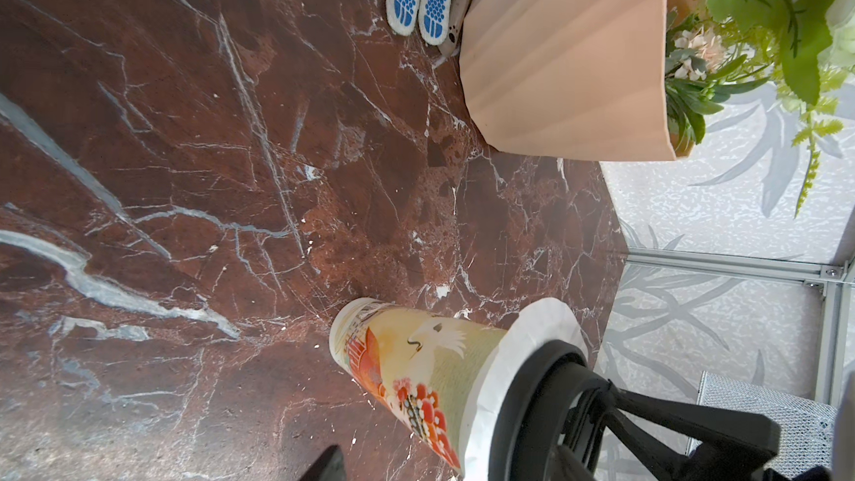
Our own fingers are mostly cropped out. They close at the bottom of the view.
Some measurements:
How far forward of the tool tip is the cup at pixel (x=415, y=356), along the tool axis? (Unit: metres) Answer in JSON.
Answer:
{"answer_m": 0.089}
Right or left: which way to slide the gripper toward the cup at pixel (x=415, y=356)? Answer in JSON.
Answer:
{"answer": "left"}
